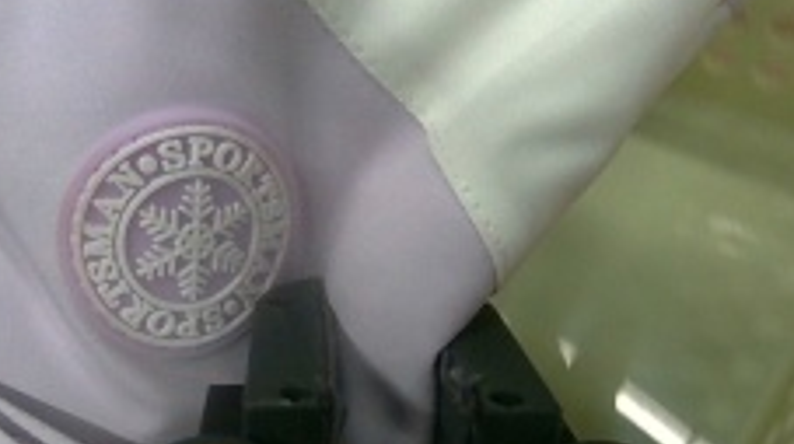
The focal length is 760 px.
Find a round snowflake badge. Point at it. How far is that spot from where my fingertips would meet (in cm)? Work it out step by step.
Where the fingertips would meet: pixel (352, 358), depth ≈ 11.2 cm
Round snowflake badge: pixel (180, 239), depth ≈ 8.5 cm
Forward = object depth - fingertip depth = 8.5 - 11.2 = -2.7 cm
Right of the fingertips ≈ -2.1 cm
Down from the fingertips ≈ -1.5 cm
Straight-line distance = √(forward² + right² + down²) = √((-2.7)² + (-2.1)² + (-1.5)²) = 3.7 cm
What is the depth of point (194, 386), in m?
0.090
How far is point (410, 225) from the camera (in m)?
0.086
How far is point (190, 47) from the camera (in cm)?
7.9
